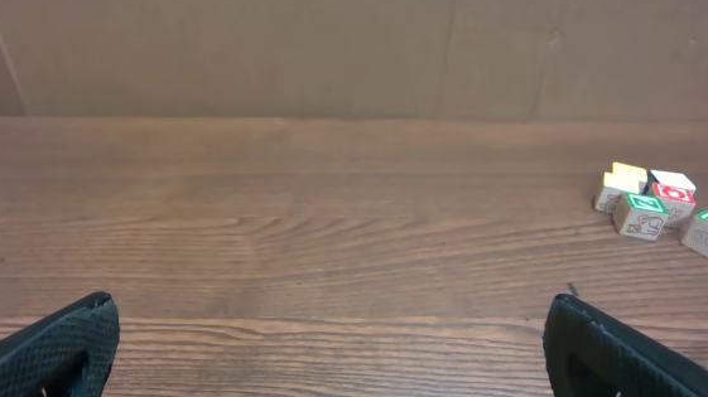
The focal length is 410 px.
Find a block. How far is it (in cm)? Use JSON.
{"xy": [640, 214], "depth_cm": 37.0}
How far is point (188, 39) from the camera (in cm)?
57.7
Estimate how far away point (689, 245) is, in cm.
36.6
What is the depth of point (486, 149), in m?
0.531
